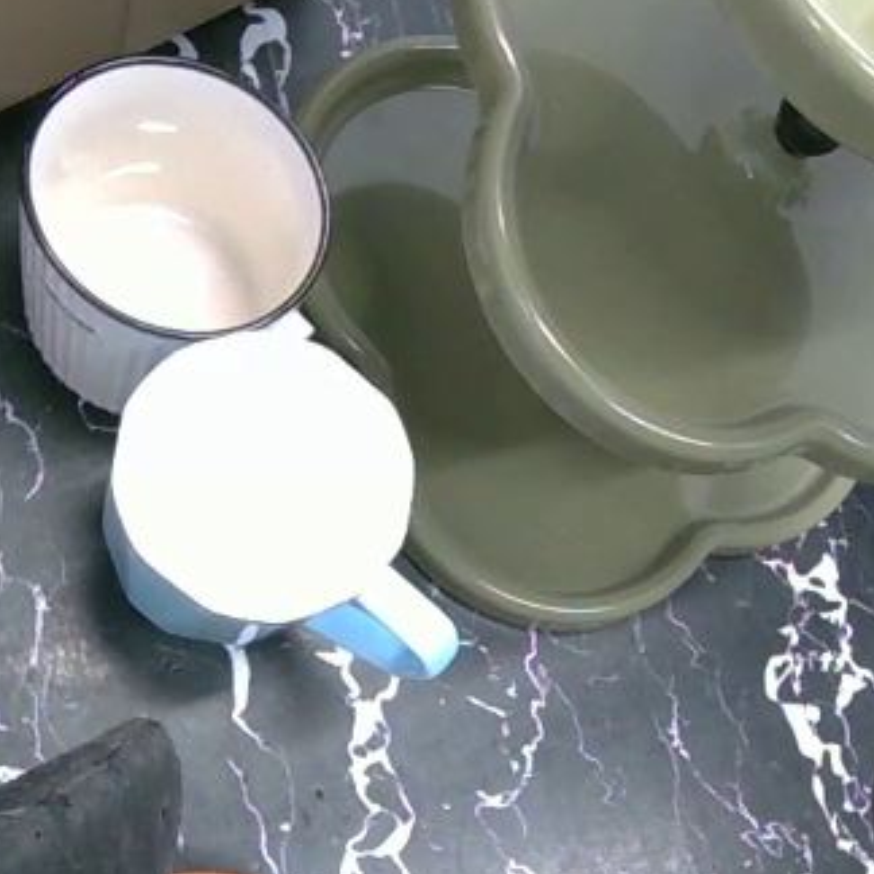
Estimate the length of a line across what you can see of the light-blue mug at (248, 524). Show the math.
True span ≈ 8.4 cm
Endpoints: (115, 557), (414, 483)
Span in the image = √((414 − 115)² + (557 − 483)²) = 308 px
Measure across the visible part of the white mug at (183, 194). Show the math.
True span ≈ 9.2 cm
Endpoints: (26, 282), (295, 133)
Span in the image = √((295 − 26)² + (282 − 133)²) = 308 px
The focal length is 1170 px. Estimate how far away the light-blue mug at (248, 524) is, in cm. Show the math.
Distance from the camera = focal length × true span ÷ span in the image = 1170 × 8.4 ÷ 308 = 31.9 cm
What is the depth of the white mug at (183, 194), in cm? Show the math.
Distance from the camera = focal length × true span ÷ span in the image = 1170 × 9.2 ÷ 308 = 34.9 cm
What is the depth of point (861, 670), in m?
0.53
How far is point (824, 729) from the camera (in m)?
0.52
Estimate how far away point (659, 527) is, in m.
0.50
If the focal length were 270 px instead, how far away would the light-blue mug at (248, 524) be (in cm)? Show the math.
Distance from the camera = focal length × true span ÷ span in the image = 270 × 8.4 ÷ 308 = 7.4 cm
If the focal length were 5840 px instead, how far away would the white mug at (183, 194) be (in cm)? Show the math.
Distance from the camera = focal length × true span ÷ span in the image = 5840 × 9.2 ÷ 308 = 174.4 cm
